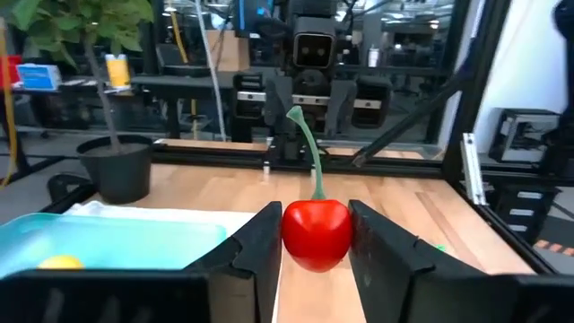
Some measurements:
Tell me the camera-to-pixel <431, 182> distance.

It's about 641 mm away.

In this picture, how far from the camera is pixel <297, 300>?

Its depth is about 331 mm.

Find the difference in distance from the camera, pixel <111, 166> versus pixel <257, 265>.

407 mm more distance.

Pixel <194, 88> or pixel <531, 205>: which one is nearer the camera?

Pixel <531, 205> sits closer.

